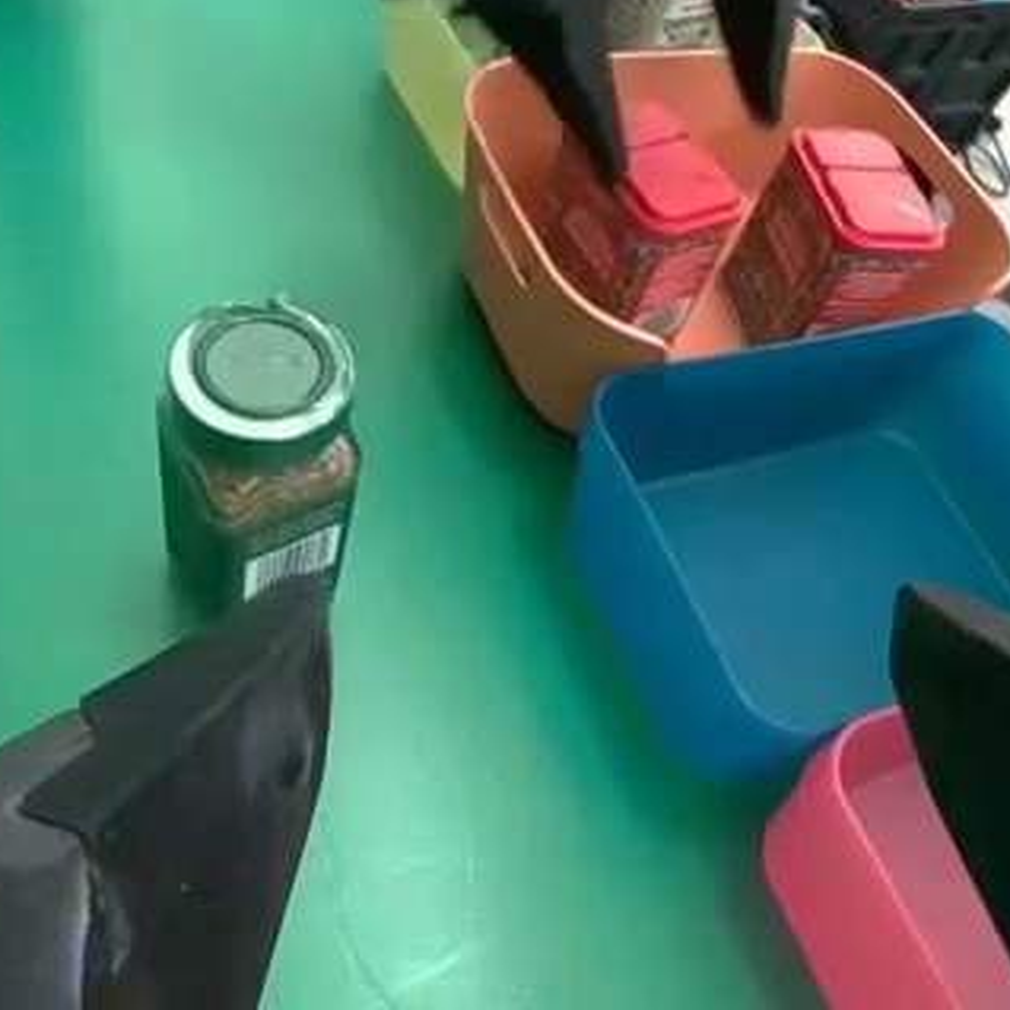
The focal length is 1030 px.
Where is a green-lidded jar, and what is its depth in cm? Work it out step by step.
Position in the image: (262, 458)
Endpoints: (160, 459), (357, 451)
Size in the image = √((357 − 160)² + (459 − 451)²) = 197 px
Physical size ≈ 5.1 cm
Depth = focal length × physical size ÷ size in the image = 1030 × 5.1 ÷ 197 = 26.7 cm
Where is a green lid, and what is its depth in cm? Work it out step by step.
Position in the image: (262, 370)
Endpoints: (173, 395), (353, 375)
Size in the image = √((353 − 173)² + (395 − 375)²) = 181 px
Physical size ≈ 4.2 cm
Depth = focal length × physical size ÷ size in the image = 1030 × 4.2 ÷ 181 = 23.9 cm
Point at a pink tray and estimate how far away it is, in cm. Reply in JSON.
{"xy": [868, 878], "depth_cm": 26.1}
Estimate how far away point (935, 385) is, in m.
0.413
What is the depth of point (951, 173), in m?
0.431
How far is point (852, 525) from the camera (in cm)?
40.1
